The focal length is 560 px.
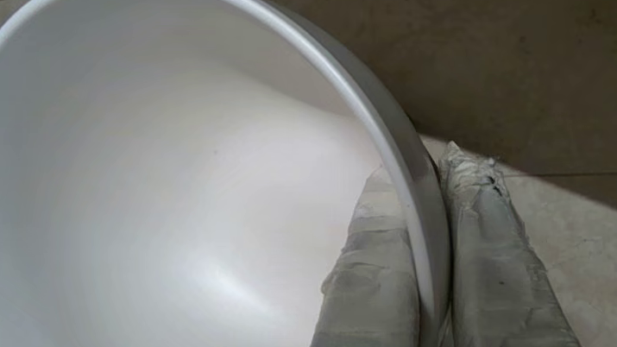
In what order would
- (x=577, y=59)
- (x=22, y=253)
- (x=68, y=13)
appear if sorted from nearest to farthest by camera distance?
(x=68, y=13), (x=22, y=253), (x=577, y=59)

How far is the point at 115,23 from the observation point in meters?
0.132

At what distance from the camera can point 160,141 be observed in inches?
6.44

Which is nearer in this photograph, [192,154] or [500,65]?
[192,154]

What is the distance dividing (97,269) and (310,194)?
63mm

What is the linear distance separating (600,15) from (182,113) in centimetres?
59.3

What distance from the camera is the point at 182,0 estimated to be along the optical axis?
0.418 feet

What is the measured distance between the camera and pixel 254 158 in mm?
169

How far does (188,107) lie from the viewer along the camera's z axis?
0.159 meters

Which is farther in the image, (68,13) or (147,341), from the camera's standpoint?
(147,341)

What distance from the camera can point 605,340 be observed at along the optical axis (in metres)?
0.633

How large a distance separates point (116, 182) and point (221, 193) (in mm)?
29

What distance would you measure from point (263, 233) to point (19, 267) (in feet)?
0.211

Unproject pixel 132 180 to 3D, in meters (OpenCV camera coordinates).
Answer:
(-0.049, 0.002, 0.165)

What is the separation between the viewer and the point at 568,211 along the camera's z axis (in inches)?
25.16

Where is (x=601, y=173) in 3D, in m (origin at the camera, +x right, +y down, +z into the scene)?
(0.346, -0.001, 0.616)

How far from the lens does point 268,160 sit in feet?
0.552

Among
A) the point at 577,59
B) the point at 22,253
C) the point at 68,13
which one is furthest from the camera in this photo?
the point at 577,59

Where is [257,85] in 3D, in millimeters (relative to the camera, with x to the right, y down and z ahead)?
(-13, -24, 156)

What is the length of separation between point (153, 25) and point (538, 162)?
0.604m

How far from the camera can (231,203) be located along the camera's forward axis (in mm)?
173

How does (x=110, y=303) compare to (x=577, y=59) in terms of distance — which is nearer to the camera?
(x=110, y=303)

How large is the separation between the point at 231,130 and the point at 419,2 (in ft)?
1.953
